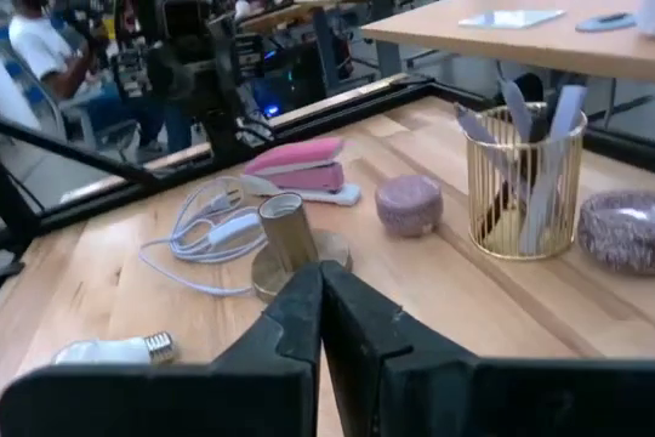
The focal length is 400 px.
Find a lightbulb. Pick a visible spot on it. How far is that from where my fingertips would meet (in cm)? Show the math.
Where the fingertips would meet: at (321, 285), depth: about 10.9 cm
Lightbulb: at (120, 350), depth: about 30.1 cm
Forward = object depth - fingertip depth = 30.1 - 10.9 = 19.2 cm
Right of the fingertips: about -13.5 cm
Down from the fingertips: about 8.2 cm
Total distance = sqrt(forward^2 + right^2 + down^2) = sqrt(19.2^2 + (-13.5)^2 + 8.2^2) = 24.9 cm
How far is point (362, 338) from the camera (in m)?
0.068
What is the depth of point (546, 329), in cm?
24.9
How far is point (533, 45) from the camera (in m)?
0.529
